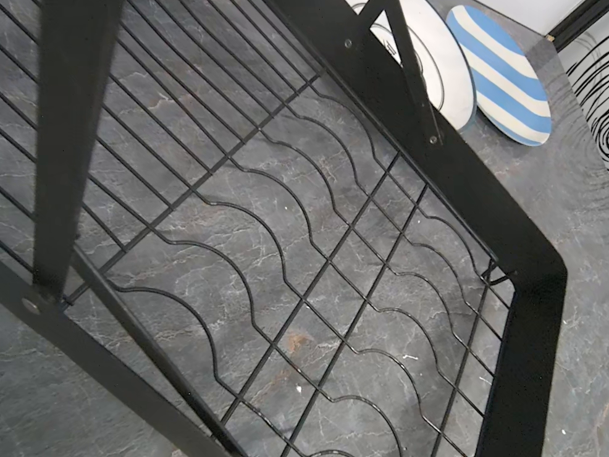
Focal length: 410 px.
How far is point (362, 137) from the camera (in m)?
0.36
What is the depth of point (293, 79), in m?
0.34
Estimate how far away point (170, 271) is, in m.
0.23
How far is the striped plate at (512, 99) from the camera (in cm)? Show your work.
True size ≈ 20.1 cm
Edges: (473, 8), (530, 145)
Apparent size = sqrt((530 - 473)^2 + (145 - 8)^2) = 148 px
Depth = focal length * true size / apparent size = 410 * 20.1 / 148 = 55.7 cm
